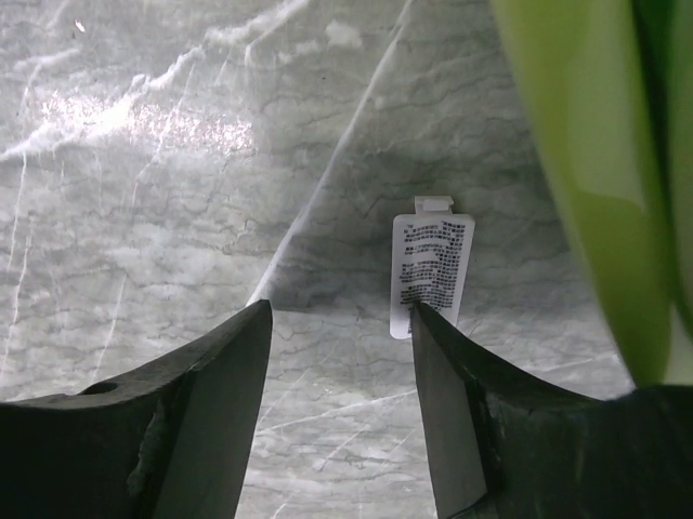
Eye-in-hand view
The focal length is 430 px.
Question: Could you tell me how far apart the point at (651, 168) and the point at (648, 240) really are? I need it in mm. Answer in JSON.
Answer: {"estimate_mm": 20}

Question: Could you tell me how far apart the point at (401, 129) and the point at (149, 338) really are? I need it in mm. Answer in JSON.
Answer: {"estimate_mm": 126}

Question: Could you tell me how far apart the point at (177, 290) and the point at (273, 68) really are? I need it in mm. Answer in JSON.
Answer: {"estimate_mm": 86}

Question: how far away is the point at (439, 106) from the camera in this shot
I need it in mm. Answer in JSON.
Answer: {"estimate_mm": 114}

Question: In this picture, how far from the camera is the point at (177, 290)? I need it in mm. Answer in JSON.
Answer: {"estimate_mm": 152}

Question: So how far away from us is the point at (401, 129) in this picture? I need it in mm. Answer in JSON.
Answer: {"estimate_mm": 117}

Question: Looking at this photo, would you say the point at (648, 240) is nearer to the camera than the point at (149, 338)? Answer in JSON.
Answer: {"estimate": true}

